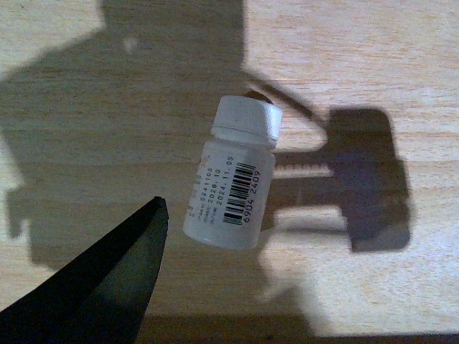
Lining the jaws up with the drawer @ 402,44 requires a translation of 0.046 metres right and 0.021 metres up.
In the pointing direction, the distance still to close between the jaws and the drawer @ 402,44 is 0.087 metres.
